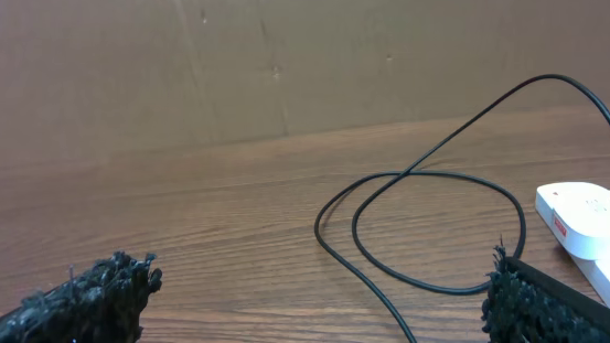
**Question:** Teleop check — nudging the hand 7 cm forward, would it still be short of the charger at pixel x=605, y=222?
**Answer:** yes

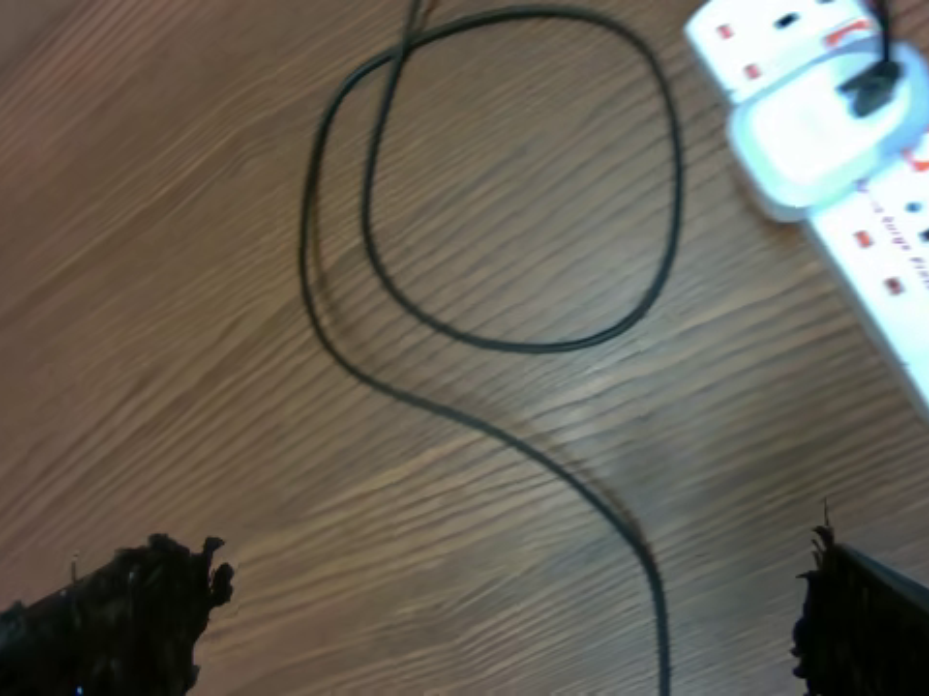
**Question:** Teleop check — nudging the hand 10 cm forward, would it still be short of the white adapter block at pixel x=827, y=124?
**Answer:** yes

